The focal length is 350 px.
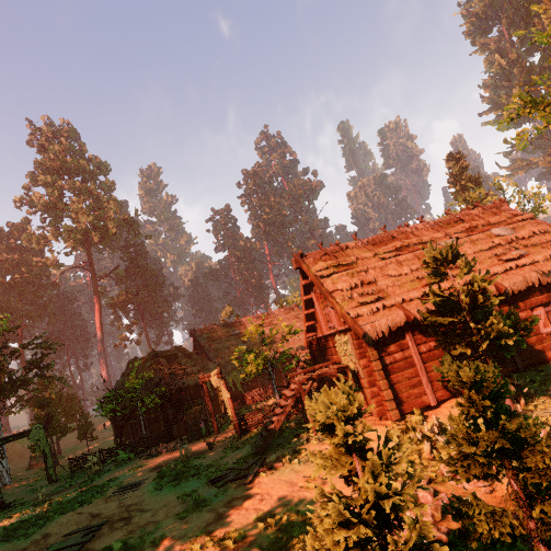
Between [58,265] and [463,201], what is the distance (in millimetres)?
65081

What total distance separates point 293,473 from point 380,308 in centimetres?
688

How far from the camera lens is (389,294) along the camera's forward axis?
585 inches

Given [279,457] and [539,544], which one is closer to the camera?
[539,544]

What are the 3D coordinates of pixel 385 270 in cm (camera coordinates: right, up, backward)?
(501, 19, -1624)

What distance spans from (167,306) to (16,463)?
3225 centimetres

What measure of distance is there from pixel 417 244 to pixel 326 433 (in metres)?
15.0

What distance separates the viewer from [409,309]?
542 inches

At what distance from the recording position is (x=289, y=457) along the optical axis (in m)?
11.6

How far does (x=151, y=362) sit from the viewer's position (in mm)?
25480

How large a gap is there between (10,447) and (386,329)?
50.7 metres

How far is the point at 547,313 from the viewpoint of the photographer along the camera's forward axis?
14.9 metres

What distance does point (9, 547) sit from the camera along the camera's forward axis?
10.9 m

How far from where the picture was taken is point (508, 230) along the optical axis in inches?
689

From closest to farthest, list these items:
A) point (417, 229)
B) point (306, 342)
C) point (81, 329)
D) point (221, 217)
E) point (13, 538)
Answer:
point (13, 538)
point (417, 229)
point (306, 342)
point (81, 329)
point (221, 217)

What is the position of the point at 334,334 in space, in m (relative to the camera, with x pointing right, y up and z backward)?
(2.75, -2.82, -16.32)

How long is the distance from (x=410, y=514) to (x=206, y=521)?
5.28 m

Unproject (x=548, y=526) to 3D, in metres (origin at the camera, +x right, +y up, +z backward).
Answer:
(3.19, -2.95, -4.03)

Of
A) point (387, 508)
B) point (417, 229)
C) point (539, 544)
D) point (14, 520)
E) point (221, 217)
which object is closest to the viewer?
point (387, 508)

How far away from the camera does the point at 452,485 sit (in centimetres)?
900

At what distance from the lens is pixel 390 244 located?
18006 mm

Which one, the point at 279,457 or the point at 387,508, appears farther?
the point at 279,457

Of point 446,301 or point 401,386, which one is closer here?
point 446,301
